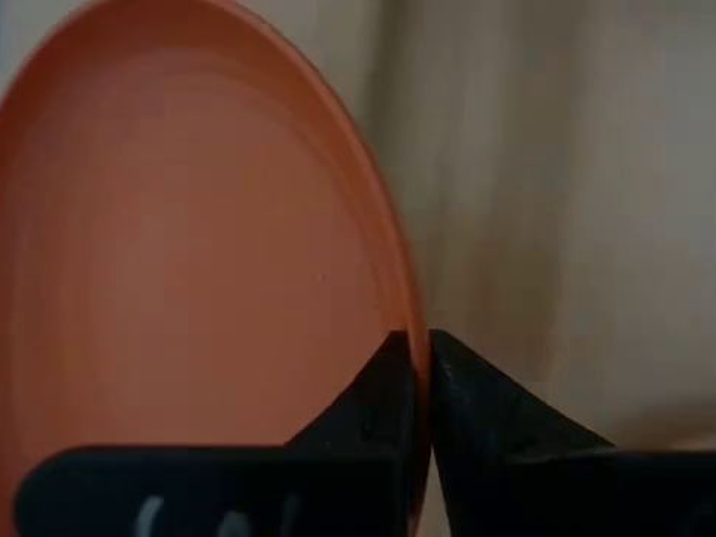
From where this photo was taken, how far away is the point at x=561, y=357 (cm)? 17.4 cm.
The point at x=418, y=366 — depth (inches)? 3.6 in.
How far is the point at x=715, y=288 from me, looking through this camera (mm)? 155 mm.
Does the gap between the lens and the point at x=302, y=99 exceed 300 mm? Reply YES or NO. NO.
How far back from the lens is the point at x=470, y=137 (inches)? 7.4 in.
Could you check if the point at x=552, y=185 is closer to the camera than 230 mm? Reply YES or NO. YES.
